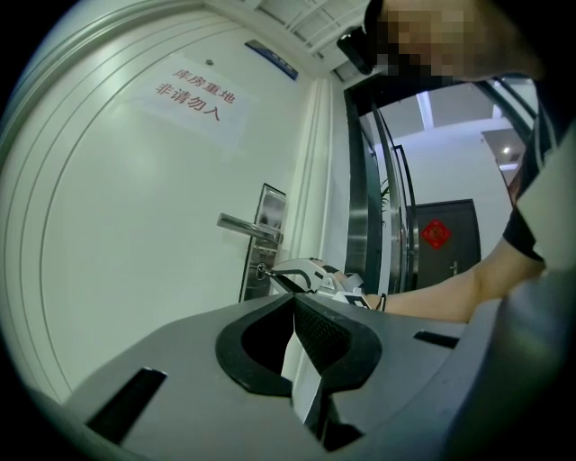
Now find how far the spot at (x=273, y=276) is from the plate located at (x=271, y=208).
16.6 cm
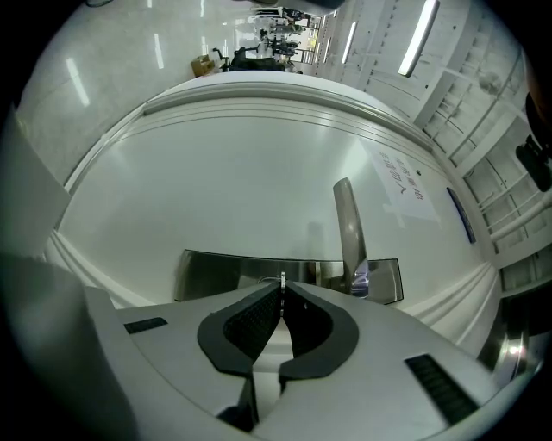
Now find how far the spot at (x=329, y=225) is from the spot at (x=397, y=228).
15.8 cm
